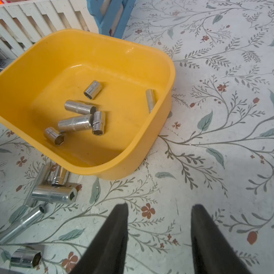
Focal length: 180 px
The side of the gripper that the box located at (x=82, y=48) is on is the left.
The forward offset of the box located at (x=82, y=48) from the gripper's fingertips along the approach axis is 10.1 in.
